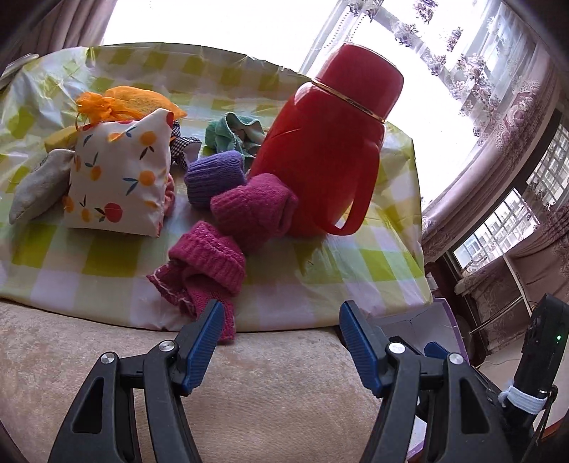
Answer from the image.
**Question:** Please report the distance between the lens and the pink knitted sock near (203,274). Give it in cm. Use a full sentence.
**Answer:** Seen from the camera, the pink knitted sock near (203,274) lies at a depth of 15.4cm.

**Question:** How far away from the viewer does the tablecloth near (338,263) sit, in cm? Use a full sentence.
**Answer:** The tablecloth near (338,263) lies at roughly 27.0cm from the camera.

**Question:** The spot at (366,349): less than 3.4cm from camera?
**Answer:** No.

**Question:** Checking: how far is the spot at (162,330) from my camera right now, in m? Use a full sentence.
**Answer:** The camera sees the spot at (162,330) at a depth of 0.140m.

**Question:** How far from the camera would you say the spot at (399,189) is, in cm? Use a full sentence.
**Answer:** Measured from the camera, the spot at (399,189) is 40.4cm away.

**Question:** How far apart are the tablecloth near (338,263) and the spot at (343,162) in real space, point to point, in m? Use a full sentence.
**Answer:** The distance from the tablecloth near (338,263) to the spot at (343,162) is 0.130m.

